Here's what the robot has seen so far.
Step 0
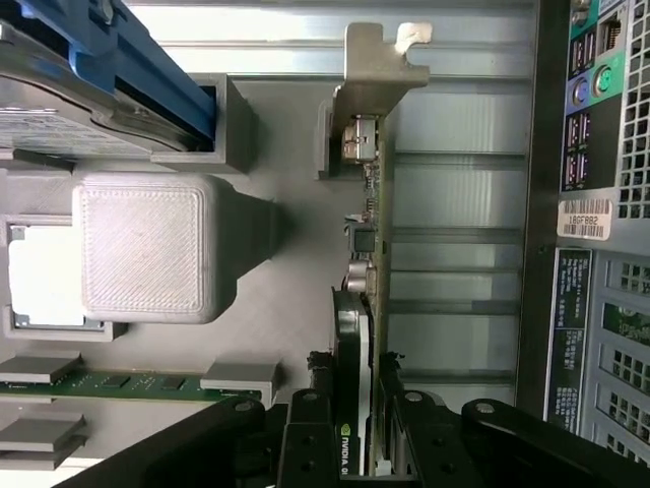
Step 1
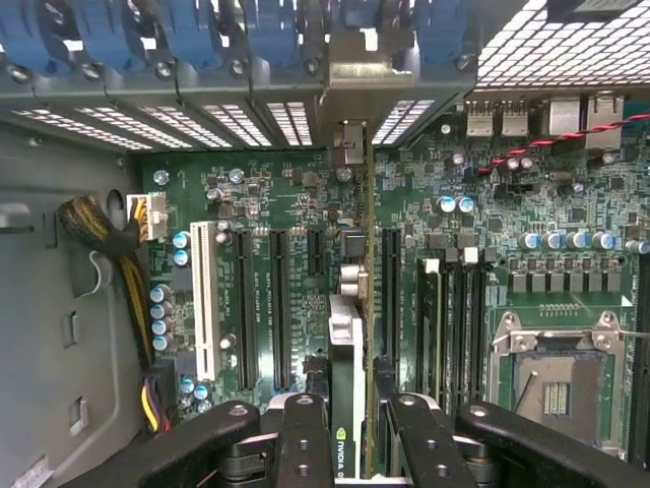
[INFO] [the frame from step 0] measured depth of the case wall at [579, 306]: 201 millimeters
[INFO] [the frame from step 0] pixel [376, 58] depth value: 89 millimeters
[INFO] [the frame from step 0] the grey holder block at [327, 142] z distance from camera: 172 millimeters
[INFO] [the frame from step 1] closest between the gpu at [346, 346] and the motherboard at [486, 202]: The gpu
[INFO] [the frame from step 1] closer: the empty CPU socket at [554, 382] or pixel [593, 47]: Pixel [593, 47]
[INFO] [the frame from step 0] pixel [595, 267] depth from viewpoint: 199 millimeters
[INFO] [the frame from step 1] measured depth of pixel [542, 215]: 219 millimeters
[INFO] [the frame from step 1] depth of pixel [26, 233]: 144 millimeters
